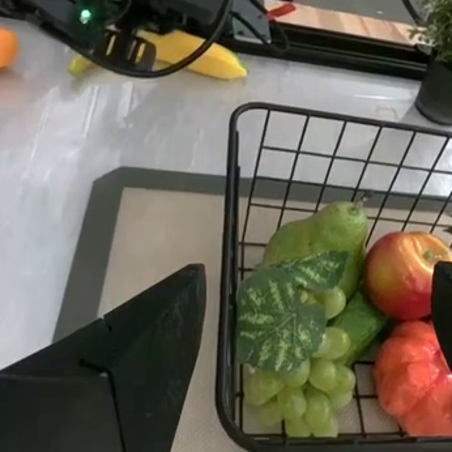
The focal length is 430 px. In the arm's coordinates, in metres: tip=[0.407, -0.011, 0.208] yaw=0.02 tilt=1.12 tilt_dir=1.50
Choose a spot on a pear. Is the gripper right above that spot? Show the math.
Pear: pixel (316, 233)
Where the gripper would land: below the picture
Error right in the picture ≈ 0.035 m
Error up in the picture ≈ 0.129 m
Picture right, in the arm's axes = (cos(yaw), sin(yaw)) = (cos(0.02), sin(0.02)) = (1.000, 0.020)
Picture up, in the arm's axes = (-sin(yaw), cos(yaw)) = (-0.020, 1.000)
Move = error right × picture right + error up × picture up = 0.035 × (1.000, 0.020) + 0.129 × (-0.020, 1.000) = (0.032, 0.130) m
New position = tip + move = (0.407, -0.011) + (0.032, 0.130) = (0.439, 0.119) m
Length of the move = √(0.032² + 0.130²) = 0.134 m
Lined up (within 0.02 m)? 0.134 ≥ 0.02, so no
